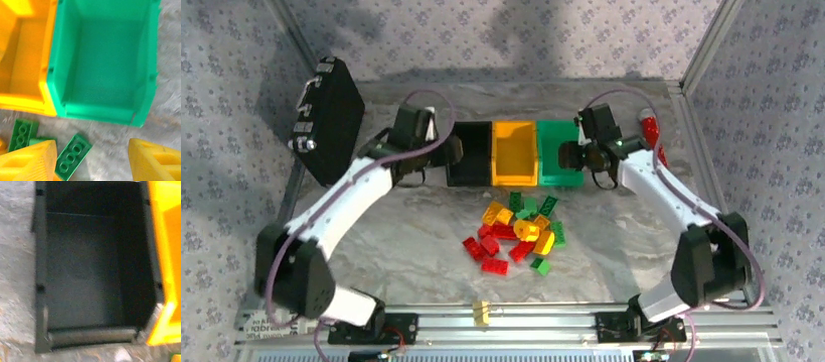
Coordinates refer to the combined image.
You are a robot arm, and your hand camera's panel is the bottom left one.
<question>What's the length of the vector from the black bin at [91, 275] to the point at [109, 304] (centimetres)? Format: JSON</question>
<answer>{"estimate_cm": 4.2}</answer>
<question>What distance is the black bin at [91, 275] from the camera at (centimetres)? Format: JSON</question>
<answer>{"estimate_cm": 28.9}</answer>
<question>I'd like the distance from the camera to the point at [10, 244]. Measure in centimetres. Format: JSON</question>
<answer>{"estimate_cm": 27.3}</answer>
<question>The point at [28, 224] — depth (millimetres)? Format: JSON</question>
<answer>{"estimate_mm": 286}</answer>
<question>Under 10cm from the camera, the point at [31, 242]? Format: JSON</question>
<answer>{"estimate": false}</answer>
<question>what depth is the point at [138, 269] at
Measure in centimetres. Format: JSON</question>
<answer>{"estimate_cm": 25.3}</answer>
